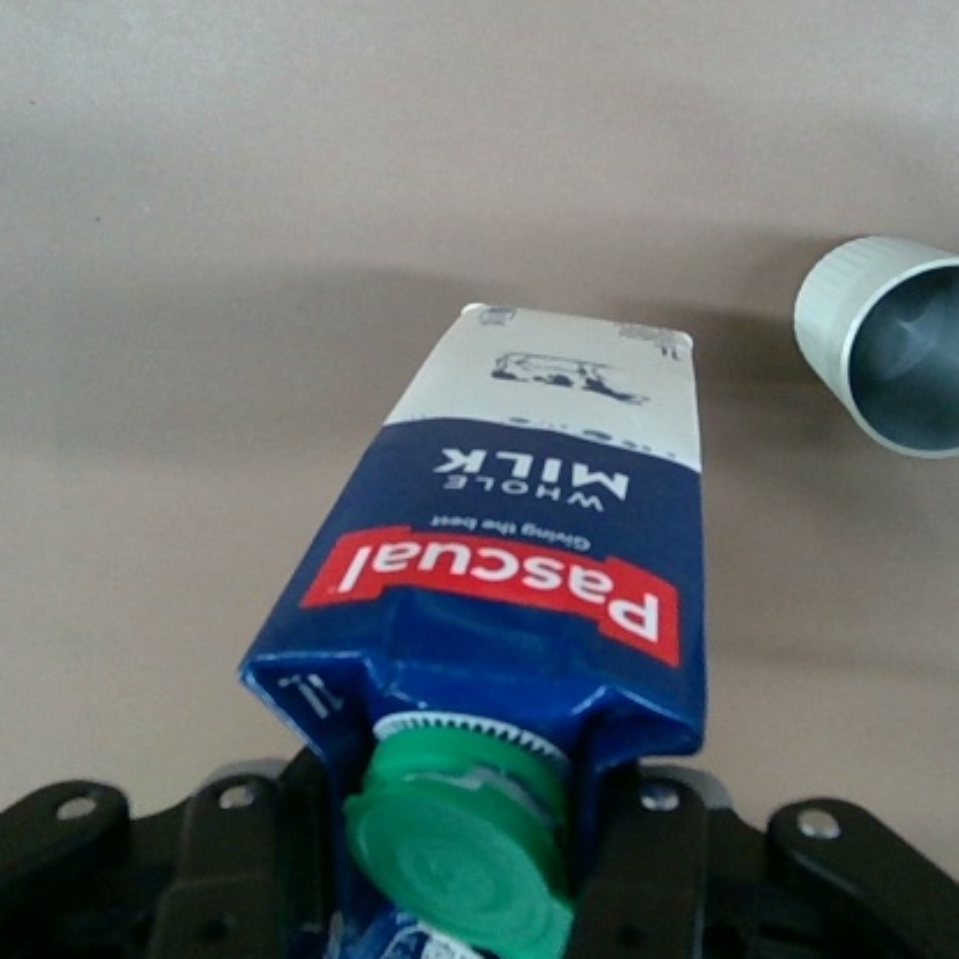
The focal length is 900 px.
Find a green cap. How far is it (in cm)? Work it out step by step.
Position in the image: (455, 823)
Endpoints: (364, 789), (564, 876)
Span in pixels = √((564 - 364)² + (876 - 789)²) = 218 px
Actual span ≈ 2.9 cm
Depth = focal length · actual span / span in pixels = 900 · 2.9 / 218 = 12.0 cm
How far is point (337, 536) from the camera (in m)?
0.148
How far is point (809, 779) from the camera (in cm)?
52.9
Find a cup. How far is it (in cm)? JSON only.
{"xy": [934, 343], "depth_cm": 44.0}
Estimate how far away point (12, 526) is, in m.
0.496
